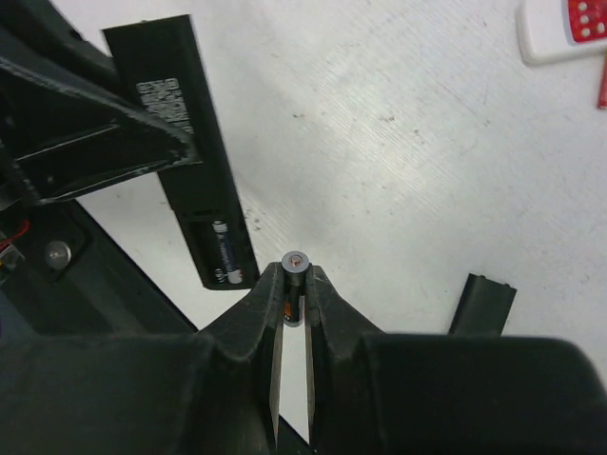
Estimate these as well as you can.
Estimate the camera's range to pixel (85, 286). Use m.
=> 0.387
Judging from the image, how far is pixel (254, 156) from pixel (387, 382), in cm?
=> 33.0
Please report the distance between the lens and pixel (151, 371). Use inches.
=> 1.3
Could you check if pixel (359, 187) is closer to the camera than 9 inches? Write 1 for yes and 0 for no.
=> 0
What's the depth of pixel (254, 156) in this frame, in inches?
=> 13.7
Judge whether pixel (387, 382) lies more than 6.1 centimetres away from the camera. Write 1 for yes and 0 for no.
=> 0
